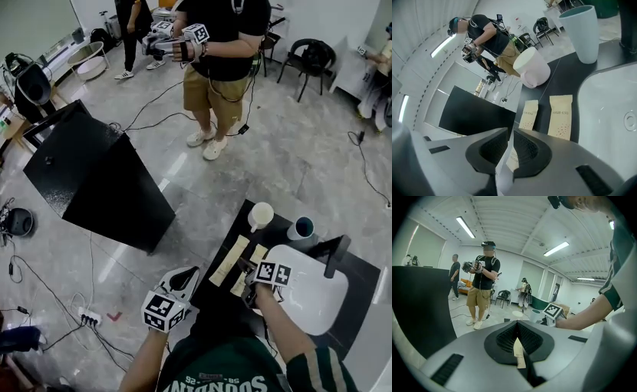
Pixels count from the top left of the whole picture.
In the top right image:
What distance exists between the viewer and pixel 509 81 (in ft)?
7.36

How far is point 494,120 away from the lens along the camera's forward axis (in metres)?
0.63

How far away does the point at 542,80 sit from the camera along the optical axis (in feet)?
0.61

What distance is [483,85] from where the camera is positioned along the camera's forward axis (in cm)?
355.7

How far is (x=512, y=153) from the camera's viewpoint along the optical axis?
0.18 metres

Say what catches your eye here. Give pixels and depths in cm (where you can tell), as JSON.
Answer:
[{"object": "black sink counter", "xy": [566, 81], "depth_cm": 15.0}, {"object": "white basin", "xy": [619, 109]}]

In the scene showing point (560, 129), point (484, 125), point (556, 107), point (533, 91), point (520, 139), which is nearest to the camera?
point (520, 139)

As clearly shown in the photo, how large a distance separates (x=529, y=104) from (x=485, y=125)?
1.781ft

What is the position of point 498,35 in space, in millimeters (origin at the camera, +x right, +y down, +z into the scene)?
(-187, -723, 573)

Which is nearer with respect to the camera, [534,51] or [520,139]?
[520,139]

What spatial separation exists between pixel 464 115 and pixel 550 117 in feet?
1.94

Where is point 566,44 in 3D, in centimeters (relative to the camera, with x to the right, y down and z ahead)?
(117.9, -117.5, 100.2)

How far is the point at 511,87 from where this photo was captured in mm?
1992

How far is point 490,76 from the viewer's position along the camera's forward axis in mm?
3519

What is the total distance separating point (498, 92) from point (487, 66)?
1081 mm

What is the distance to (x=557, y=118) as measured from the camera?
12.5 centimetres

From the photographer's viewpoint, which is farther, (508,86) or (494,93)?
(494,93)

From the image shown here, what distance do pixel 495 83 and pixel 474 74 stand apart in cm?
133.1
